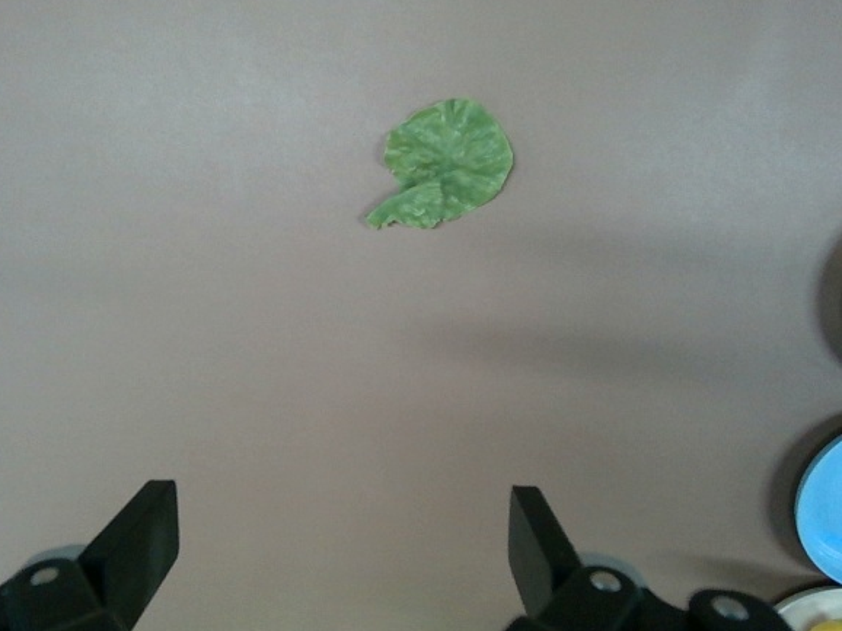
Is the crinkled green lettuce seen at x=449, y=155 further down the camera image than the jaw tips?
No.
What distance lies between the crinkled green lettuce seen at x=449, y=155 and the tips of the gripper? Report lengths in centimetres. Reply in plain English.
Straight-line range from the fingertips to the crinkled green lettuce seen at x=449, y=155: 41.6 centimetres.
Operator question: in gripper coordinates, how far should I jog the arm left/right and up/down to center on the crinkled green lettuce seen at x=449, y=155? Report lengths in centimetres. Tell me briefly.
It's 7.4 centimetres to the right and 16.4 centimetres up.
